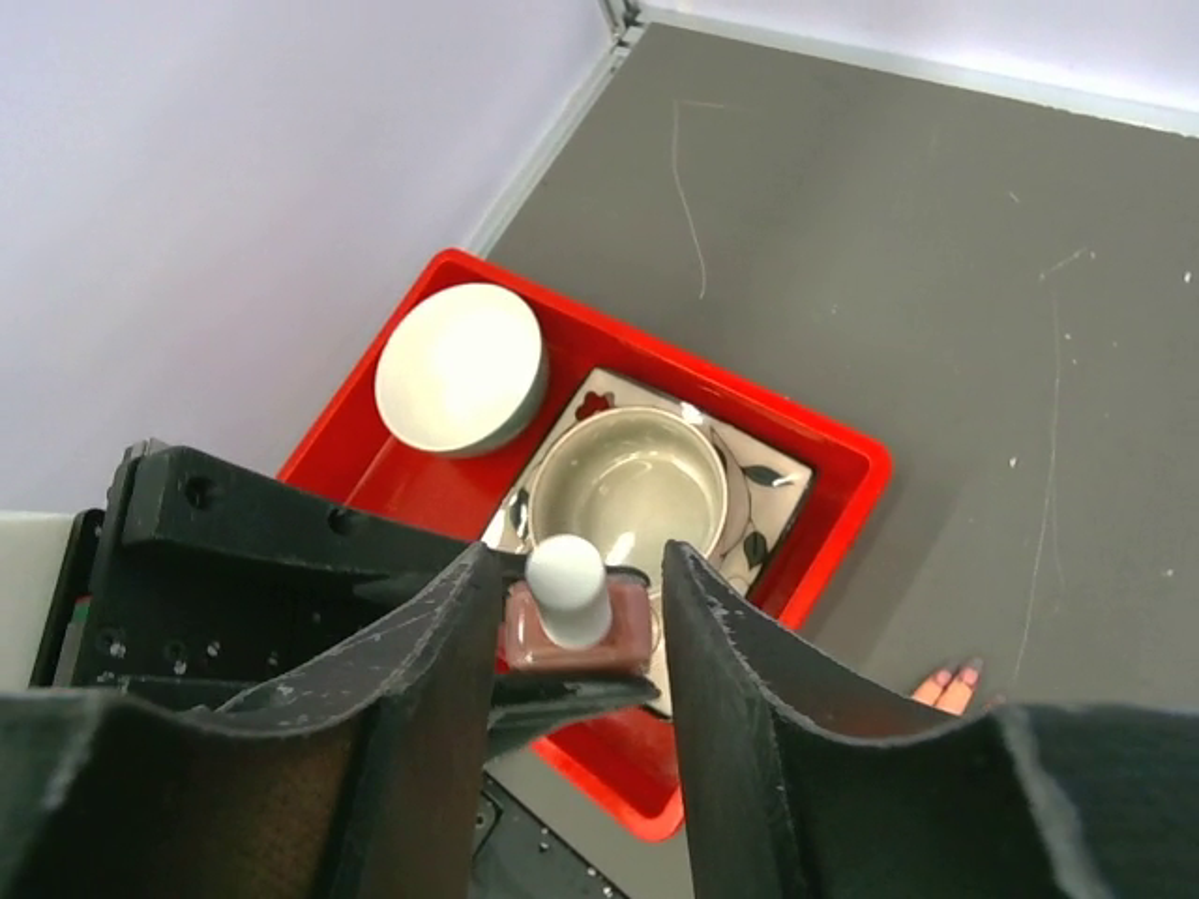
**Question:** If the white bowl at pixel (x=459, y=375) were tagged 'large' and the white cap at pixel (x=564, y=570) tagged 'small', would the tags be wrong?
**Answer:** No.

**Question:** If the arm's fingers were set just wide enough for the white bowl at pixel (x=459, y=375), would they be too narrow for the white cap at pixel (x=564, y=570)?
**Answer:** No.

